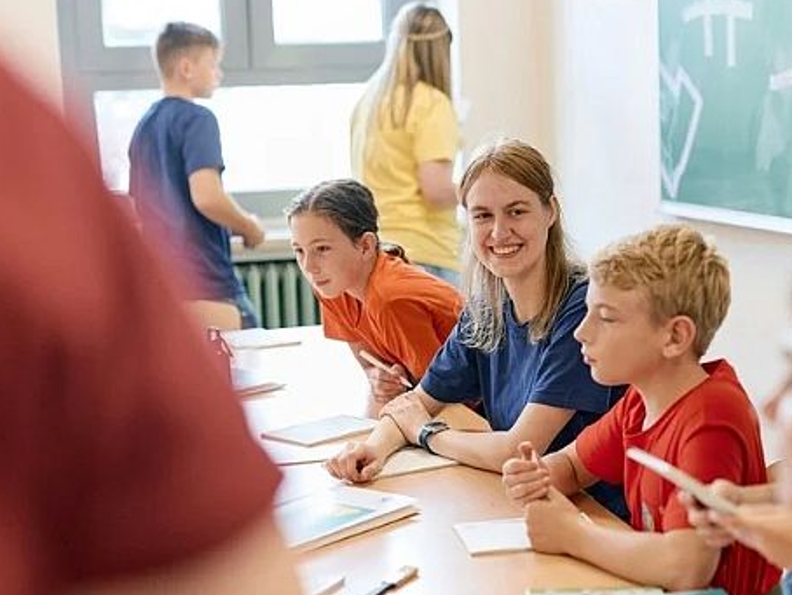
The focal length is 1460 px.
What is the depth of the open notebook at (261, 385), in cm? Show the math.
Edge pixels: (232, 374), (284, 386)
Real span ≈ 12.3 cm
Span in the image = √((284 − 232)² + (386 − 374)²) = 53 px
Distance from the camera = focal length × real span ÷ span in the image = 1460 × 12.3 ÷ 53 = 338.8 cm
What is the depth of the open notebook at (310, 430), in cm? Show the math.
Edge pixels: (267, 440), (368, 419)
Real span ≈ 20.7 cm
Span in the image = √((368 − 267)² + (440 − 419)²) = 103 px
Distance from the camera = focal length × real span ÷ span in the image = 1460 × 20.7 ÷ 103 = 293.4 cm
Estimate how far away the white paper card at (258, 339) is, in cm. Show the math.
Edge pixels: (225, 340), (302, 336)
Real span ≈ 20.9 cm
Span in the image = √((302 − 225)² + (340 − 336)²) = 77 px
Distance from the camera = focal length × real span ÷ span in the image = 1460 × 20.9 ÷ 77 = 396.3 cm
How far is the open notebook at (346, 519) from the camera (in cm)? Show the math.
Edge pixels: (286, 540), (412, 497)
Real span ≈ 21.1 cm
Span in the image = √((412 − 286)² + (540 − 497)²) = 133 px
Distance from the camera = focal length × real span ÷ span in the image = 1460 × 21.1 ÷ 133 = 231.6 cm
